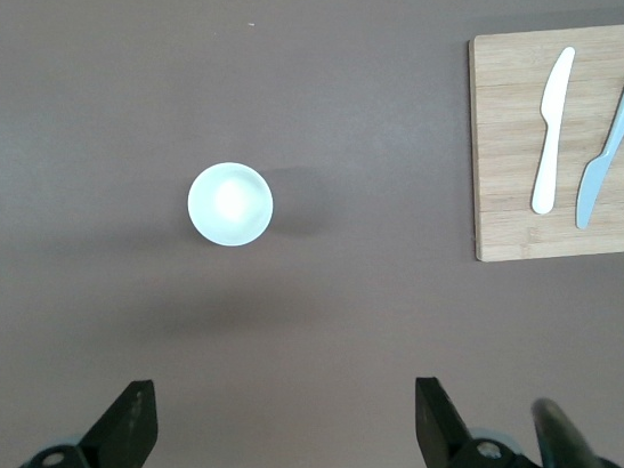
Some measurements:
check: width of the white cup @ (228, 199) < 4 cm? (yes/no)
no
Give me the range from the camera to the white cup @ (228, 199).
17.3 in
